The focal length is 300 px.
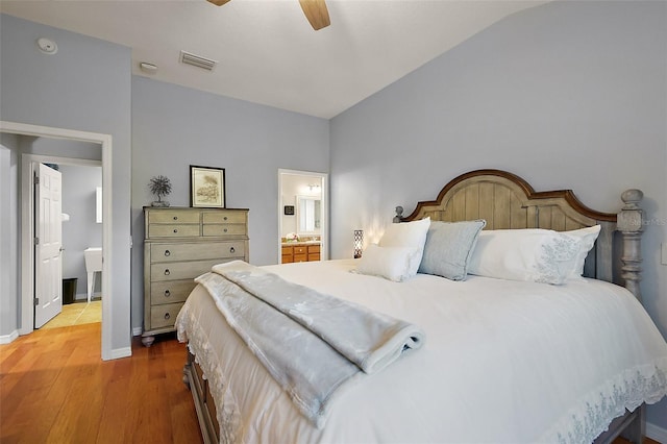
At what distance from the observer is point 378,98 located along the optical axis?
12.1 ft

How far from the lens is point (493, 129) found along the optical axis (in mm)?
2486

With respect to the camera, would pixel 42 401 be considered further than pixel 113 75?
No

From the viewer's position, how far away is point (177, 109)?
3521 millimetres

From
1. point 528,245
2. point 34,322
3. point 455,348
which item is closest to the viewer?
point 455,348

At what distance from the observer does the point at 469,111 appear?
2676 mm

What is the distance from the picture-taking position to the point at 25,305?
3.21 meters

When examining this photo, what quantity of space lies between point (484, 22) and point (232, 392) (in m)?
3.07

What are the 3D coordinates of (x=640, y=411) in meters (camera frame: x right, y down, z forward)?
(1.72, 1.06, 1.67)

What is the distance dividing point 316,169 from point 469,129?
2378mm

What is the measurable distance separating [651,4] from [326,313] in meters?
2.50

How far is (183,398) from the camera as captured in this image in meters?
2.09

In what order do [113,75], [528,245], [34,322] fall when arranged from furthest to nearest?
[34,322], [113,75], [528,245]

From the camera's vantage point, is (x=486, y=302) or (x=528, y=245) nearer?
(x=486, y=302)

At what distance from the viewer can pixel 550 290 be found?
1494 mm

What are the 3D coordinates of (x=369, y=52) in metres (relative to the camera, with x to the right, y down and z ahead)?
(0.34, -1.61, 2.84)

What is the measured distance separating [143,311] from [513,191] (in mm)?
3813

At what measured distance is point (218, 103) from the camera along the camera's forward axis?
3.78 m

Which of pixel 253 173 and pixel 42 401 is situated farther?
pixel 253 173

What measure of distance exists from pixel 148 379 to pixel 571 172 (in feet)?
11.4

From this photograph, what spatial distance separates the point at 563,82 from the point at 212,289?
2.70 meters

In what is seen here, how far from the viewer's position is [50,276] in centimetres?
367

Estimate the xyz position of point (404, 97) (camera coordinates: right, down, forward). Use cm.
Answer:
(79, -139, 333)
